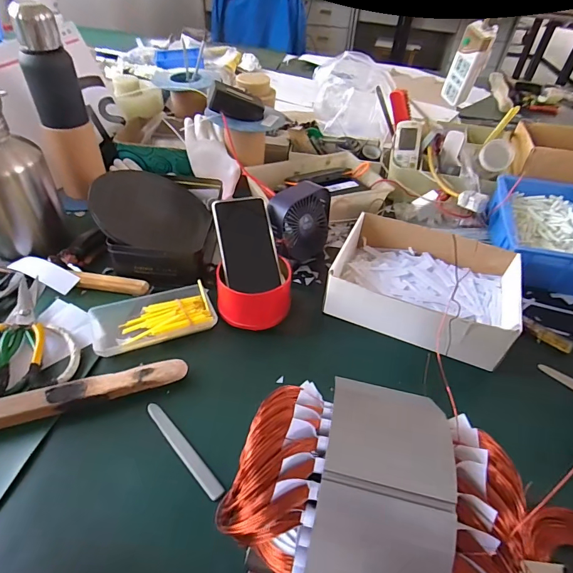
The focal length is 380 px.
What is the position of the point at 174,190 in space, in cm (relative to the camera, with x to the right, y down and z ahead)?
(-19.8, -16.9, 68.0)

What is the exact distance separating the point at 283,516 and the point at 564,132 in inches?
35.91

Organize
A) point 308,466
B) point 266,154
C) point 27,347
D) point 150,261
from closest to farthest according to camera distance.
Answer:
point 308,466 → point 27,347 → point 150,261 → point 266,154

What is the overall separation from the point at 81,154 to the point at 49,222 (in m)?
0.171

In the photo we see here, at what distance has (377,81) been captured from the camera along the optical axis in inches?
37.95

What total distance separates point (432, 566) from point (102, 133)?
91.8 centimetres

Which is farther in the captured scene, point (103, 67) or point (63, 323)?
point (103, 67)

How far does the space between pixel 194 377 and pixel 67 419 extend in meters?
0.140

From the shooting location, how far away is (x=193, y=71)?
88.8 cm

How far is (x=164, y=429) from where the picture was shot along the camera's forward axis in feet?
1.377

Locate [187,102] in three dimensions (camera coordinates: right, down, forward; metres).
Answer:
(-0.229, -0.426, 0.891)

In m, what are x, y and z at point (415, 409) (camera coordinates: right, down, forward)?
(0.083, 0.079, 0.247)

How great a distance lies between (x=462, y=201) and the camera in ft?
2.255

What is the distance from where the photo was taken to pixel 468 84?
86.5cm

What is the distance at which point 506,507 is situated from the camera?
0.701ft

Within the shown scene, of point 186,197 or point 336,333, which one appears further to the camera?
point 186,197

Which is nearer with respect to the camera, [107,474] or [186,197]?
[107,474]

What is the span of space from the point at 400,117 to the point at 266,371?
58.2 cm

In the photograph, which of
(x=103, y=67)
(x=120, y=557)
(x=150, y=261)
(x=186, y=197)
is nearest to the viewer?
(x=120, y=557)

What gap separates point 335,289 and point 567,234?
0.434 meters

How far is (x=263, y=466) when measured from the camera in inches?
8.83

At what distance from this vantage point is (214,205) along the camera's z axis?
0.540 m

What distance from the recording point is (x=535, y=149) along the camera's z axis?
69.3cm
